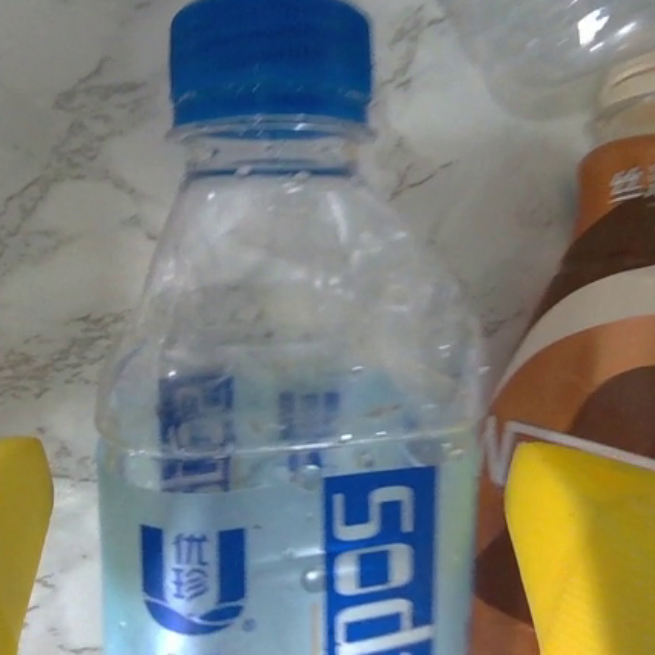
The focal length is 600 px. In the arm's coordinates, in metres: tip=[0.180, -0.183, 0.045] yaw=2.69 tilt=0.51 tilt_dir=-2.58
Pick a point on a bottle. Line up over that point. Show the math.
Bottle: pixel (290, 405)
Going straight down, the gripper lands at: (278, 471)
Gap right in the picture: about -0.003 m
Gap up in the picture: about 0.016 m
Picture right, in the arm's axes = (cos(yaw), sin(yaw)) = (cos(2.69), sin(2.69)) = (-0.900, 0.436)
Picture up, in the arm's axes = (-sin(yaw), cos(yaw)) = (-0.436, -0.900)
Move = gap right * picture right + gap up * picture up = -0.003 * (-0.900, 0.436) + 0.016 * (-0.436, -0.900) = (-0.004, -0.016) m
Target = tip + move = (0.180, -0.183) + (-0.004, -0.016) = (0.176, -0.199) m
Length of the move = sqrt((-0.004)^2 + (-0.016)^2) = 0.016 m
Lined up already (within 0.02 m)? 0.016 < 0.02, so yes
